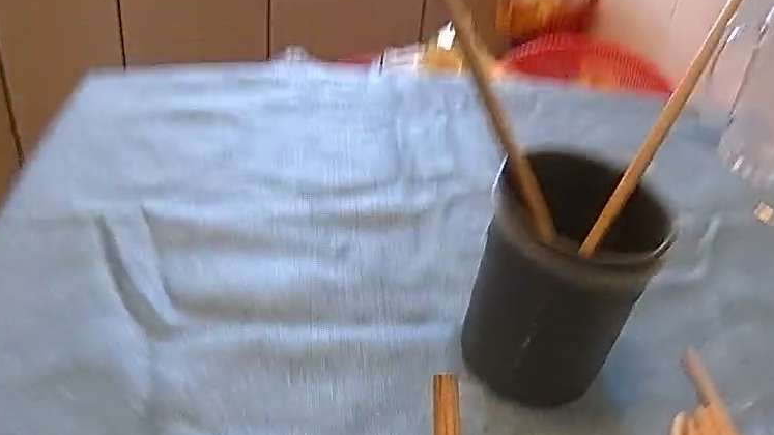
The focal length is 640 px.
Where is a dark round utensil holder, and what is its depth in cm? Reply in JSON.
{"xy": [548, 311], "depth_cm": 26.8}
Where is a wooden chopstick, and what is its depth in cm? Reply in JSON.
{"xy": [618, 204], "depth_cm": 28.6}
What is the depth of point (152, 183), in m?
0.393
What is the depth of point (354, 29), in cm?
141.0
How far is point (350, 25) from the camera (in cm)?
140.0
